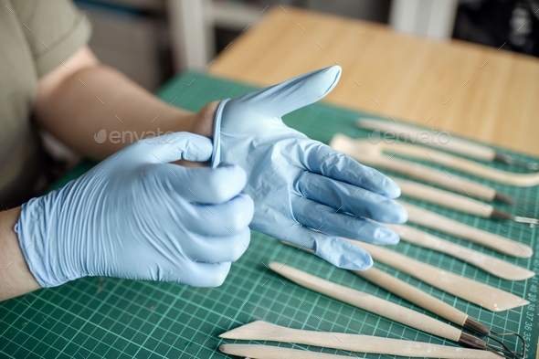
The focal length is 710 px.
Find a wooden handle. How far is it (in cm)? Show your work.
Location: (348, 343)
Edges: (222, 334), (496, 356)
Apparent size = √((496 - 222)² + (356 - 334)²) = 275 px
True size ≈ 20.1 cm
Distance from the camera = focal length × true size / apparent size = 710 × 20.1 / 275 = 51.9 cm
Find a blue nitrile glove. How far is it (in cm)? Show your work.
Location: (142, 218)
Edges: (19, 238), (251, 200)
Apparent size = √((251 - 19)² + (238 - 200)²) = 235 px
True size ≈ 16.5 cm
Distance from the camera = focal length × true size / apparent size = 710 × 16.5 / 235 = 49.9 cm
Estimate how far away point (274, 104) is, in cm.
52.1
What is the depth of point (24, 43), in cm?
60.6
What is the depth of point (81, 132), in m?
0.643
